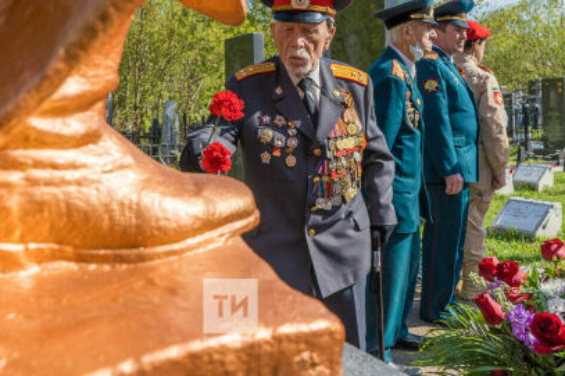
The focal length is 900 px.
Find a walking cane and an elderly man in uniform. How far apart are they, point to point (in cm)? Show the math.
Walking cane: pixel (378, 289), depth: about 269.5 cm
Elderly man in uniform: pixel (310, 147), depth: about 271.3 cm
Offset across the image: about 47.0 cm
Depth offset = 271.3 - 269.5 = 1.8 cm
Straight-line distance = sqrt(offset across the image^2 + depth offset^2) = sqrt(47.0^2 + 1.8^2) = 47.0 cm
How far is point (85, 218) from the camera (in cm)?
153.3
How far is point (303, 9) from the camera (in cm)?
281.8
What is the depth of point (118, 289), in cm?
151.6
